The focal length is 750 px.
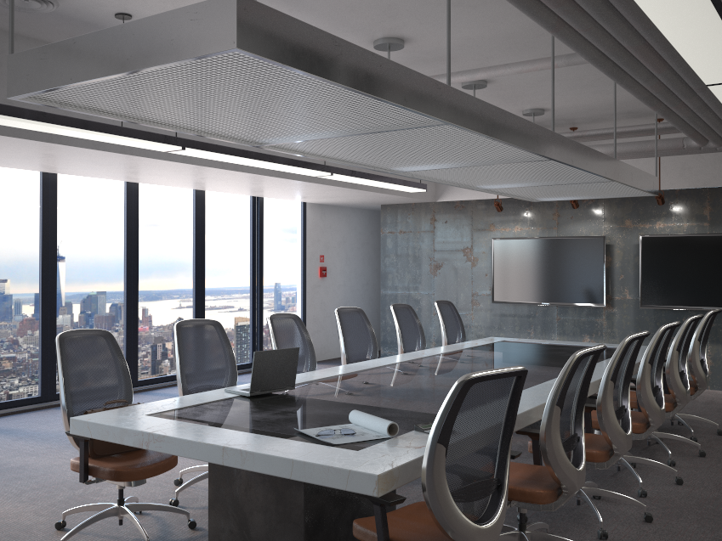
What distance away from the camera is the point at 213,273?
407 inches

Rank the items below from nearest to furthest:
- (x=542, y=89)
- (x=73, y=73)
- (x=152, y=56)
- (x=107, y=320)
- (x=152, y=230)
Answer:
(x=152, y=56), (x=73, y=73), (x=542, y=89), (x=107, y=320), (x=152, y=230)

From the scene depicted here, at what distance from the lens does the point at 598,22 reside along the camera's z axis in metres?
4.02

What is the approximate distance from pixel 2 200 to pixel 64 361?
4.20m

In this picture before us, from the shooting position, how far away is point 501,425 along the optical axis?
124 inches

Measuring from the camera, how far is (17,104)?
18.9 feet

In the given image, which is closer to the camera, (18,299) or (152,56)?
(152,56)

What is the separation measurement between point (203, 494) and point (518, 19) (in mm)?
4033

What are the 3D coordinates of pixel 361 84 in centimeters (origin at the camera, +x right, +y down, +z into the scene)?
(0, -80, 321)

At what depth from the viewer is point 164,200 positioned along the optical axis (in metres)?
9.59

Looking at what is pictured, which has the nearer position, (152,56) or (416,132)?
(152,56)

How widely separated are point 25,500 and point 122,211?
4714 millimetres

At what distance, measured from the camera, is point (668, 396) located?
252 inches

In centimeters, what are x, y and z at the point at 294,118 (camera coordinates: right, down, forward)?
(-34, -79, 388)

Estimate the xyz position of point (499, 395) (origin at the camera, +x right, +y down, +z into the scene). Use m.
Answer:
(0.56, 0.50, 3.07)

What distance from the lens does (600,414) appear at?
4.45 metres

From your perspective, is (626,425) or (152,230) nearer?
(626,425)

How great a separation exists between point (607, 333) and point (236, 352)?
5.13 m

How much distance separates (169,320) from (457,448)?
726 cm

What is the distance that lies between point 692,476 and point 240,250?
270 inches

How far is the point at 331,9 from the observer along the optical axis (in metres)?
5.26

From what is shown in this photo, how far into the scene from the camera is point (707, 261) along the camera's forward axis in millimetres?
9485

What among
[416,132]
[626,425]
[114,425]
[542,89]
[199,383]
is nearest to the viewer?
[114,425]
